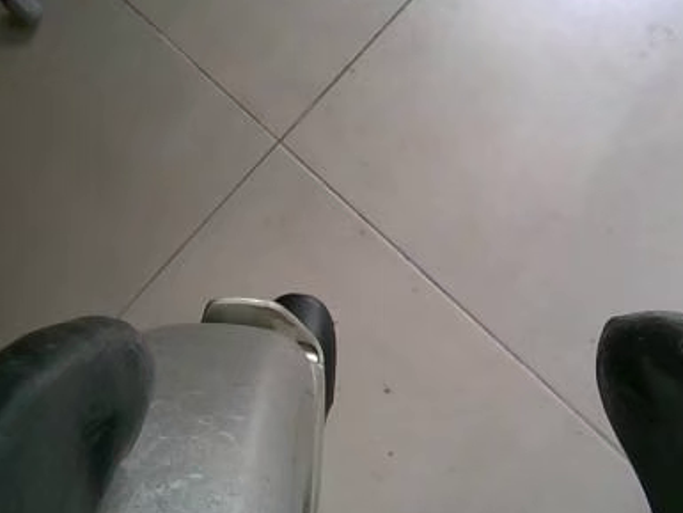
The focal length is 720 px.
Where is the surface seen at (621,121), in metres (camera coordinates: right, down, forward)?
(0.241, -0.116, 0.625)

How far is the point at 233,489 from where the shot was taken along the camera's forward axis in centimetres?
13.1

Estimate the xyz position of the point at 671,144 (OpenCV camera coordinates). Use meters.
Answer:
(0.286, -0.097, 0.630)

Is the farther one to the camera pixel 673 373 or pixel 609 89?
pixel 609 89

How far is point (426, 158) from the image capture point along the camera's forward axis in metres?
0.63

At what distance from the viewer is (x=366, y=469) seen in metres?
0.62

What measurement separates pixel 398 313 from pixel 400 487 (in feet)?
0.49

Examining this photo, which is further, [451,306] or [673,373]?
[451,306]

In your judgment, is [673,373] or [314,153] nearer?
[673,373]

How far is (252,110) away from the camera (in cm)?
63.5

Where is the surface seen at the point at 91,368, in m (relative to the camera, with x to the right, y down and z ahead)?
(-0.029, 0.013, 0.082)

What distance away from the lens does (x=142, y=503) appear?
117 mm

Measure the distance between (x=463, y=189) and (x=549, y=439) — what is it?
22.8 cm

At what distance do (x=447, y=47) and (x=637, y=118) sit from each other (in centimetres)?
17.5

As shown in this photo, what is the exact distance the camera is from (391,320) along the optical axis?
0.62 metres

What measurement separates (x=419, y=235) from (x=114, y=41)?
12.58 inches

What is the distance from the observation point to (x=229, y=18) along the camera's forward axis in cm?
64.3

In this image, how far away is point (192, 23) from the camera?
64.6 centimetres

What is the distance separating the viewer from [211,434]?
14.5 cm

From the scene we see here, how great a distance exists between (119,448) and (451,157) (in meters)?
0.56

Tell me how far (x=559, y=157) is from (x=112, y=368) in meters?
0.58
